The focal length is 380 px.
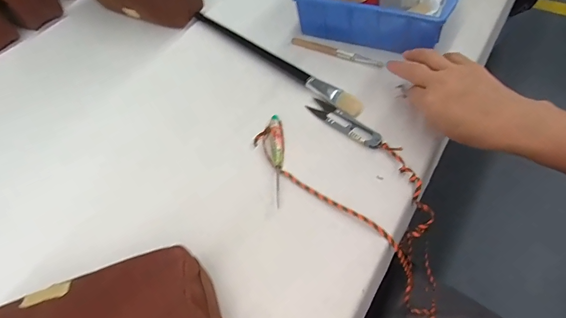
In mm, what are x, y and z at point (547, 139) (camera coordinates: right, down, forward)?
(233, -17, 309)

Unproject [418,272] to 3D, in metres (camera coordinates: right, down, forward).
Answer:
(0.199, 0.165, 0.535)

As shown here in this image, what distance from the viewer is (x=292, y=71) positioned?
1.556 feet

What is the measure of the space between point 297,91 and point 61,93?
0.311 metres

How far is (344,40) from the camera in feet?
1.637

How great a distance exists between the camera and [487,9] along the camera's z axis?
2.109 ft

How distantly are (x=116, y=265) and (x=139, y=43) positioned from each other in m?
0.369

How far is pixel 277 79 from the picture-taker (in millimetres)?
484

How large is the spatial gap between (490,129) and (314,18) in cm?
27.4

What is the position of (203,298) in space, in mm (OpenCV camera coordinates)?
(-58, 105, 297)

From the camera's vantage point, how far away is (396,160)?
1.241 feet

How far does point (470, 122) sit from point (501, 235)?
0.232 m

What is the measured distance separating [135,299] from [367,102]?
1.063ft

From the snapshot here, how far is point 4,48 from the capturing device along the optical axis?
60.6 cm

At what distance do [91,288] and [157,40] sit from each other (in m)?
0.388

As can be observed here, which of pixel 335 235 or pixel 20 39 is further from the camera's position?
pixel 20 39

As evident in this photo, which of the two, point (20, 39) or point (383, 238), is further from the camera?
point (20, 39)

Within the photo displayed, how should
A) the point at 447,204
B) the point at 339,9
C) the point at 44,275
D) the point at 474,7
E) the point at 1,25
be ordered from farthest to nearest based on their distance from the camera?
the point at 474,7 > the point at 1,25 > the point at 447,204 > the point at 339,9 > the point at 44,275

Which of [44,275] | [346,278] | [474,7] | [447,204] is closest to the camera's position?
[346,278]

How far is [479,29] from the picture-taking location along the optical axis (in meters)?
0.692

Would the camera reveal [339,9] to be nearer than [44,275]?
No

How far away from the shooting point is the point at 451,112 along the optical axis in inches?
13.51

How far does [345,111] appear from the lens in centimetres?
42.4
